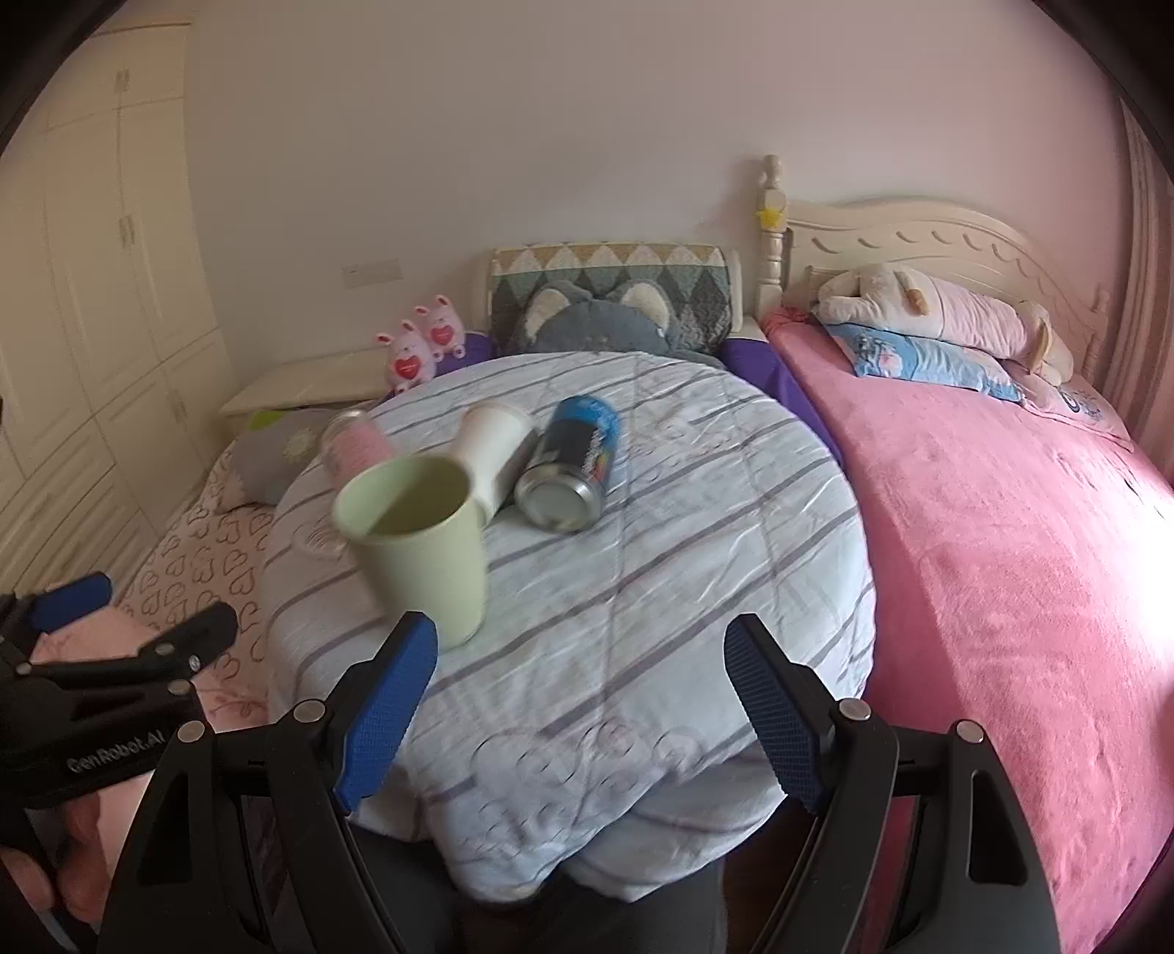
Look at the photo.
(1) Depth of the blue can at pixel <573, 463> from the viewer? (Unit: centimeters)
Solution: 31.1 cm
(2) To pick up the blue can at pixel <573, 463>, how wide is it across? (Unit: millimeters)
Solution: 59 mm
